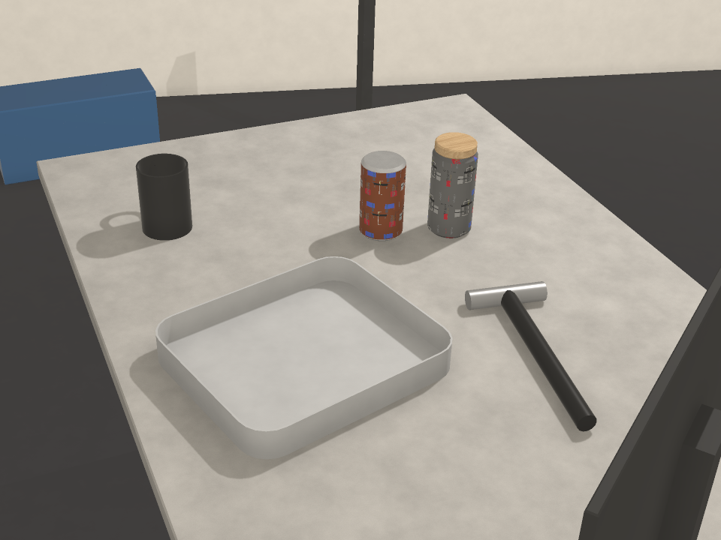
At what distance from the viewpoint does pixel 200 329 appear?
53.98 inches

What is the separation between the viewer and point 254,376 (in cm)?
129.6

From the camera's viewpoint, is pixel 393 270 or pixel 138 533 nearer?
pixel 393 270

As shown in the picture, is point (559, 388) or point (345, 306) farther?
point (345, 306)

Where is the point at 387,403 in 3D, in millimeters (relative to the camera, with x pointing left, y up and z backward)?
(-32, -160, -1258)

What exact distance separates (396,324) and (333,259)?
137 mm

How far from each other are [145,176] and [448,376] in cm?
53.4

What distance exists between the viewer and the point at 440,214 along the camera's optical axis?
156.2 cm

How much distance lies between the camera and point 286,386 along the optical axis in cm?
128.1

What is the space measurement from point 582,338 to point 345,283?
0.333 metres

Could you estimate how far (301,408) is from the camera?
4.093 ft

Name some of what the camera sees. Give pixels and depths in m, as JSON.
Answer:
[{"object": "can", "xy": [382, 195], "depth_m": 1.526}, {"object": "mug", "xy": [164, 196], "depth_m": 1.520}]

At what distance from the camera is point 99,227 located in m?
1.586

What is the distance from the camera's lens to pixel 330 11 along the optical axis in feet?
12.078

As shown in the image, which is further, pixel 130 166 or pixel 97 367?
pixel 97 367

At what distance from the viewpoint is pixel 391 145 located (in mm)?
1841

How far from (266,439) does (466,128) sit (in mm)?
917

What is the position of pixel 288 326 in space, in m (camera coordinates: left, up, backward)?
(0.094, -0.075, -1.383)
